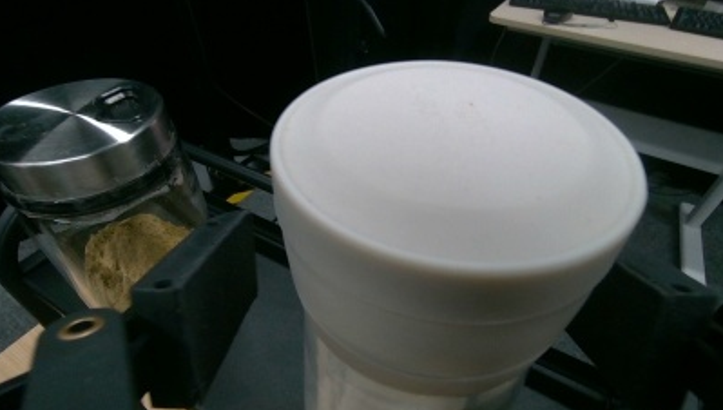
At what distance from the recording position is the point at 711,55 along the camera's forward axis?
1056mm

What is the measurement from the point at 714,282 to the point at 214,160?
1717mm

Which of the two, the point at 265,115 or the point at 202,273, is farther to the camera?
the point at 265,115

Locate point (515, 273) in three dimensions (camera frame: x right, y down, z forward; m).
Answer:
(0.026, 0.011, 0.065)

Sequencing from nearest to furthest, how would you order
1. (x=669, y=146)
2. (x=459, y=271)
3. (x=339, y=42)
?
1. (x=459, y=271)
2. (x=339, y=42)
3. (x=669, y=146)

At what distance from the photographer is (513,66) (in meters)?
1.799

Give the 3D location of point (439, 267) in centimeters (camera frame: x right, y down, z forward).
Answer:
(1.3, 1.0, 6.5)

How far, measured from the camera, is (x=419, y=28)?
5.816 feet

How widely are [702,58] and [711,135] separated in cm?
57.7

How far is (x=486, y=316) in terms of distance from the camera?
0.071 metres

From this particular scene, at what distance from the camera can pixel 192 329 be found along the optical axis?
75mm

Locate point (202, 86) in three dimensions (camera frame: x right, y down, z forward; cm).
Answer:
(-54.6, -40.7, 134.9)

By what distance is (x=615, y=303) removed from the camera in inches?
3.29

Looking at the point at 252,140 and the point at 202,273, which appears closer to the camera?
the point at 202,273

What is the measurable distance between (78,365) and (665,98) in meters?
2.020

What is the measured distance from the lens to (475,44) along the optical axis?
177.8 cm

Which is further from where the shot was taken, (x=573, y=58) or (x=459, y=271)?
(x=573, y=58)

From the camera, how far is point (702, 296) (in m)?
0.073

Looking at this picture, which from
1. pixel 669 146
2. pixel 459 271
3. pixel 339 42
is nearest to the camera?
pixel 459 271

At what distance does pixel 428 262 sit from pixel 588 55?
194.8cm

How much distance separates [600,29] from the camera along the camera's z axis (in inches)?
46.92

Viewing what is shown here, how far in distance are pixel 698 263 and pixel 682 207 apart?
28.8cm

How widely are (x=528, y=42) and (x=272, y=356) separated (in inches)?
73.08
